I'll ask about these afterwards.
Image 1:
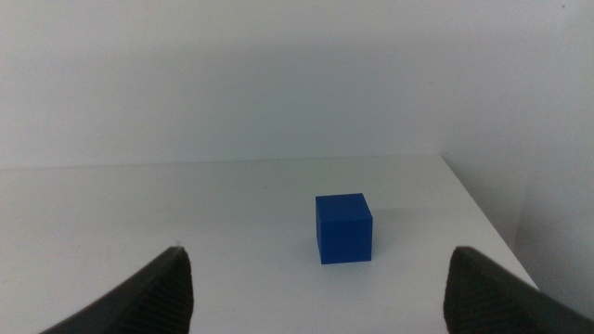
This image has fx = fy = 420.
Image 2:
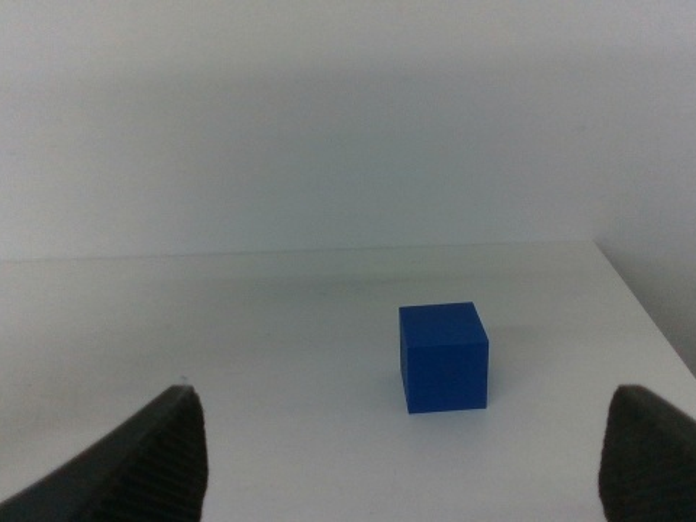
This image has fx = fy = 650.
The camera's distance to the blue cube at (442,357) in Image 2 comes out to 15.5 in.
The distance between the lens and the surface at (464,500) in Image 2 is 14.0 in.
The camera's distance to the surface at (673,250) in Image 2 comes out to 26.1 in.
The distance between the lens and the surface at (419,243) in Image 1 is 17.7 in.
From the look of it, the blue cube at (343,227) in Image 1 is 15.5 in from the camera.
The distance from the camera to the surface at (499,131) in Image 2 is 24.2 in.
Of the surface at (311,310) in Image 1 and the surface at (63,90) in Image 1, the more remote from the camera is the surface at (63,90) in Image 1.
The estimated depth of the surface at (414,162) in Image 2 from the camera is 24.8 in.
